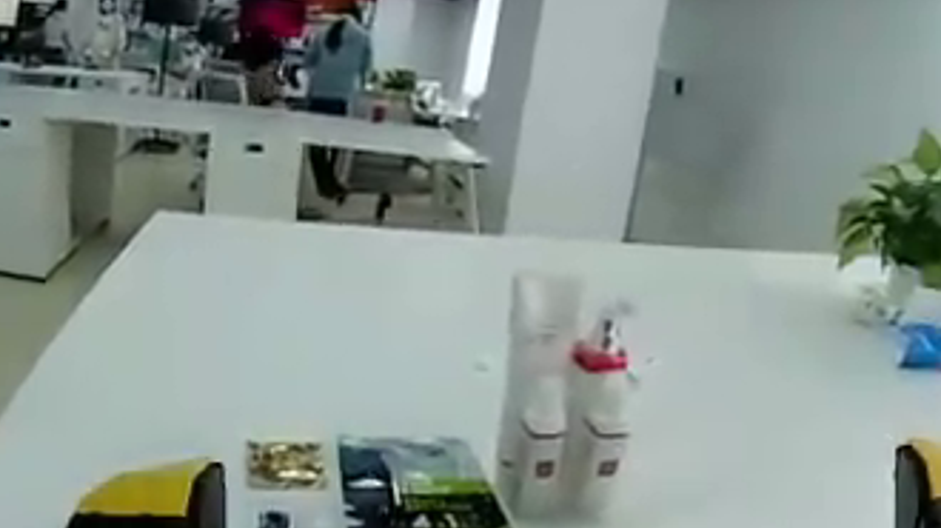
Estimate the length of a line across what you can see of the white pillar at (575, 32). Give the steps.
Actual size ≈ 82.7 cm
Edge pixels: (501, 19), (658, 47)
Size in pixels = √((658 - 501)² + (47 - 19)²) = 159 px
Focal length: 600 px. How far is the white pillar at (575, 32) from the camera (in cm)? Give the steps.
Distance from the camera = focal length × actual size / size in pixels = 600 × 82.7 / 159 = 312.1 cm
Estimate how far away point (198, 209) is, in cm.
333.3
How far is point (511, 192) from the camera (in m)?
2.909
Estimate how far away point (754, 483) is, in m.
0.485
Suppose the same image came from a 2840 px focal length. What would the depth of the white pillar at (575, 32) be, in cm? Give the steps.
Distance from the camera = focal length × actual size / size in pixels = 2840 × 82.7 / 159 = 1477.2 cm
